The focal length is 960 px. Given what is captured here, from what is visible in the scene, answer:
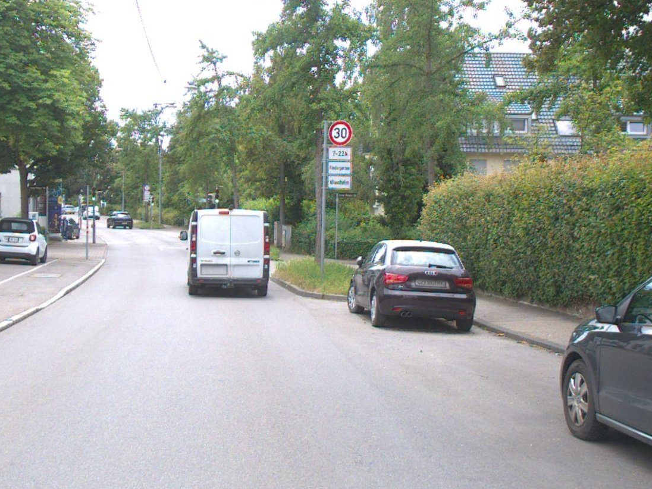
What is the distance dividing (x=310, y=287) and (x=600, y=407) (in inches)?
627

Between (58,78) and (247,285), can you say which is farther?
(58,78)

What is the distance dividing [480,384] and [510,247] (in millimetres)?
10486

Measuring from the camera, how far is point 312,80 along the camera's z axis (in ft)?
94.0

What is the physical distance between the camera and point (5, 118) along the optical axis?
120 feet

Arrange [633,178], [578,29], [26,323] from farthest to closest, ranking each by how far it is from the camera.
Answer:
[26,323], [633,178], [578,29]

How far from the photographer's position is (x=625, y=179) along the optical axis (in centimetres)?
1505

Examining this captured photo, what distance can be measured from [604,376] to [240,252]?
575 inches

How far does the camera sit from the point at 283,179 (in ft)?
177

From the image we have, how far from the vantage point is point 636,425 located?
6.72 metres

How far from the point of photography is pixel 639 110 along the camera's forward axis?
9284mm

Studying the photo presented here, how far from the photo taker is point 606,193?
15.8 metres

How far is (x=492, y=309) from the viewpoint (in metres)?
19.1

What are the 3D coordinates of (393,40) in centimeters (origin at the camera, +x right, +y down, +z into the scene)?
(238, -684, 3399)

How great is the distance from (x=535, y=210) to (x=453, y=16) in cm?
1682

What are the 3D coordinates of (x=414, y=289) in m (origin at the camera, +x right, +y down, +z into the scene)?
(1.43, 0.69, 15.75)

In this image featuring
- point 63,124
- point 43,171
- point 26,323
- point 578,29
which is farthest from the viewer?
point 43,171

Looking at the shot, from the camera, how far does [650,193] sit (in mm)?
14215

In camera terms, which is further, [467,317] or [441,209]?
[441,209]

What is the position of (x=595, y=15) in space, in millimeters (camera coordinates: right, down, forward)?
(2740, -2230, 9963)

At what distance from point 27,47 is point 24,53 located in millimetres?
685

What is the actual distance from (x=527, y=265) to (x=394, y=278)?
15.1 ft

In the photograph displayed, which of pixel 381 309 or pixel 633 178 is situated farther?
pixel 381 309
